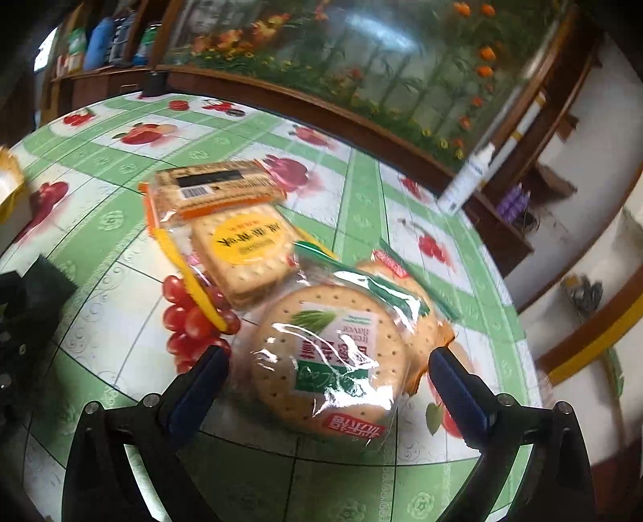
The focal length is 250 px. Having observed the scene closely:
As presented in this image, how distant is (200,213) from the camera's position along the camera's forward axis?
152 millimetres

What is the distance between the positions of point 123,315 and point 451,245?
1.272ft

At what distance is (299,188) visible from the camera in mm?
253

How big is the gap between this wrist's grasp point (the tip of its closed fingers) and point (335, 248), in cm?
10.3

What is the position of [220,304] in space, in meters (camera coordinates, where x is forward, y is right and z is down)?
(0.117, -0.055, 0.015)

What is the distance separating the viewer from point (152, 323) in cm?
10.4

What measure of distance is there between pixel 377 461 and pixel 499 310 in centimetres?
27.7

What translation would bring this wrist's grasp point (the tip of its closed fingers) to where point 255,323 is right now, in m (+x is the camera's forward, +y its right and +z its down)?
(0.005, -0.042, -0.010)

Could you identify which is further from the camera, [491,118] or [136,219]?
[491,118]

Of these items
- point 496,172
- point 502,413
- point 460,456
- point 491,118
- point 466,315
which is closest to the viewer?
point 502,413

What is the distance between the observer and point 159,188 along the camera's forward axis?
5.52 inches

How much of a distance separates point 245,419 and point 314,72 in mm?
1223

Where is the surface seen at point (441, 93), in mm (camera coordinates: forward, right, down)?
(848, 542, -872)

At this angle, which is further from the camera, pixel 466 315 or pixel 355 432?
pixel 466 315

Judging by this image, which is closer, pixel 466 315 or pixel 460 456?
pixel 460 456

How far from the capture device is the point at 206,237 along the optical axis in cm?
13.4

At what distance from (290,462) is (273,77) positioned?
4.074ft

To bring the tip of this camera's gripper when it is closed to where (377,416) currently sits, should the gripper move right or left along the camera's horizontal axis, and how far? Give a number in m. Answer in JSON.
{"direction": "right", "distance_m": 0.021}

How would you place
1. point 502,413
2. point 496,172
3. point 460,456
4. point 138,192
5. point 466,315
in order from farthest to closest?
point 496,172 > point 466,315 > point 138,192 > point 460,456 > point 502,413

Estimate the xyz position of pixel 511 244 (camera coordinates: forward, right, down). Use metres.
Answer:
(1.110, 1.041, -0.179)

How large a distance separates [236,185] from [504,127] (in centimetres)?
134.1

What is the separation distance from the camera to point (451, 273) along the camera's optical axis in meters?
0.28

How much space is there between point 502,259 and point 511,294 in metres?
0.28

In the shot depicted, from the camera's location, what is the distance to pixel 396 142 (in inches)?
38.33

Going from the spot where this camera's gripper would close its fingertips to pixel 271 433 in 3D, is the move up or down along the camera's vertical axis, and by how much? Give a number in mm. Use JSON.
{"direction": "down", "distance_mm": 38}

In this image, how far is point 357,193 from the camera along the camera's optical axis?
0.30 m

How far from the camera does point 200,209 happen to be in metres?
0.15
